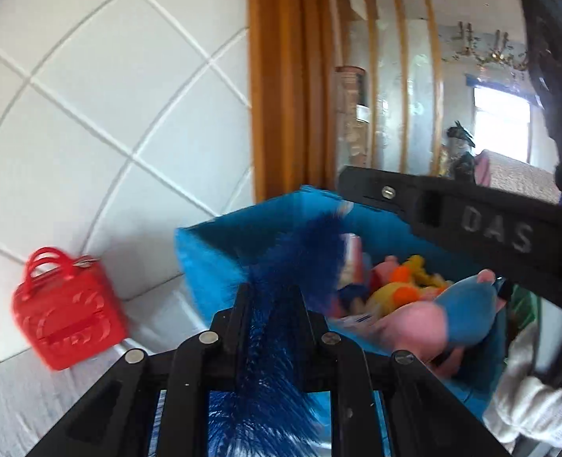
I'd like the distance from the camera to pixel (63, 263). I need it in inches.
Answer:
13.8
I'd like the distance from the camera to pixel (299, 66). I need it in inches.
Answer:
30.5
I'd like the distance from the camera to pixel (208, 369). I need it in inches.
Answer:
2.6
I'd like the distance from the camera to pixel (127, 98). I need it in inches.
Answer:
19.1
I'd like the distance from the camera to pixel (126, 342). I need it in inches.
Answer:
18.4
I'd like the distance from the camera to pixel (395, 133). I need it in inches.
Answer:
47.4
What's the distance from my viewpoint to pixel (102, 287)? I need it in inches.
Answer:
16.3
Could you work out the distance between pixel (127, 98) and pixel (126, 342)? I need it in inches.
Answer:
25.2
